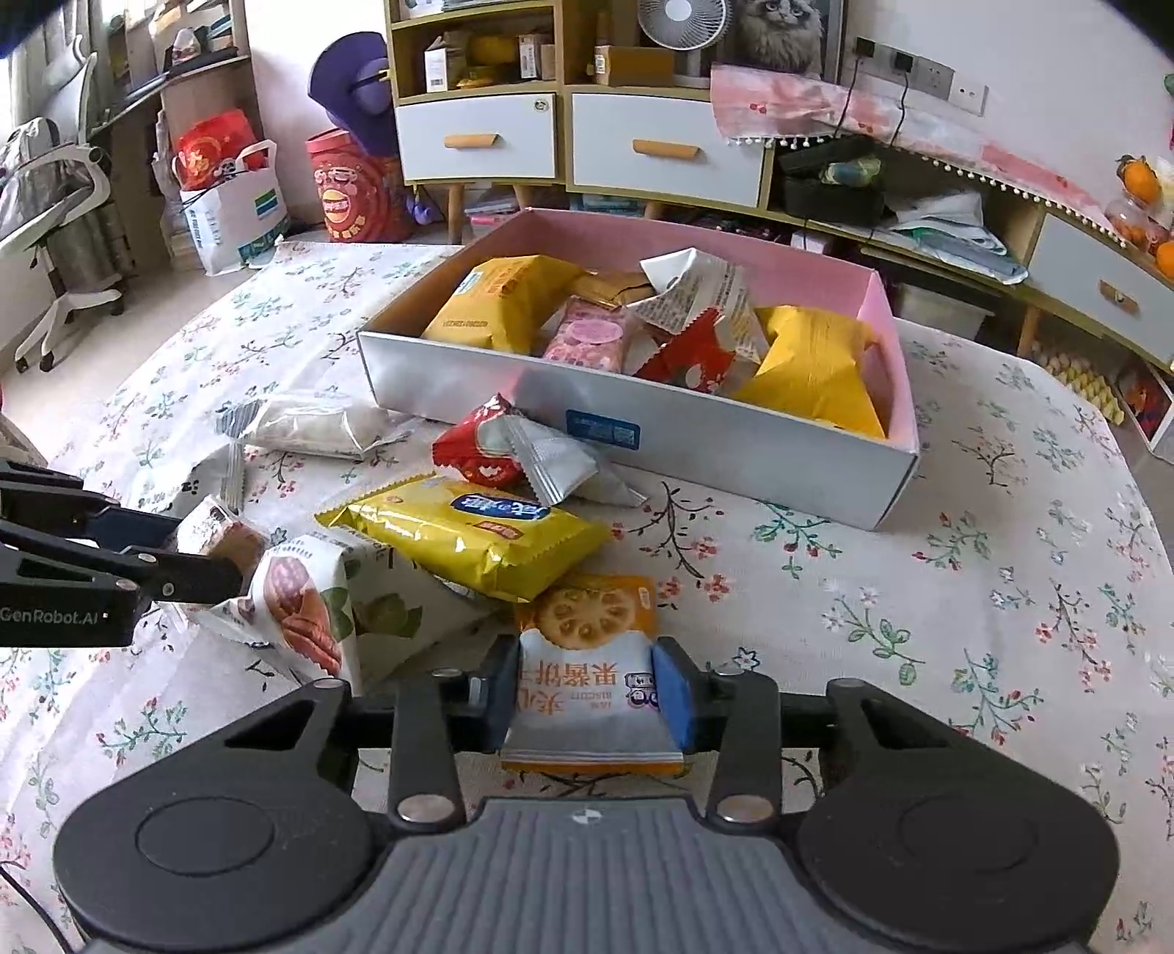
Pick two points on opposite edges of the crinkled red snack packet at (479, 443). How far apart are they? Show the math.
Actual span: about 3.0 cm
Edges: (462, 420), (510, 485)
Apparent span = sqrt((510 - 462)^2 + (485 - 420)^2) = 81 px
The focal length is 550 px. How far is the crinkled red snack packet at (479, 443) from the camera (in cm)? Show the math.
Distance = focal length * actual span / apparent span = 550 * 3.0 / 81 = 20.4 cm
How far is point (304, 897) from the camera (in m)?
0.037
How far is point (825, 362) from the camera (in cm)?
21.1
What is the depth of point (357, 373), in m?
0.293
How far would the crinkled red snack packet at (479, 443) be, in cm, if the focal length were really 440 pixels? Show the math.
Distance = focal length * actual span / apparent span = 440 * 3.0 / 81 = 16.3 cm
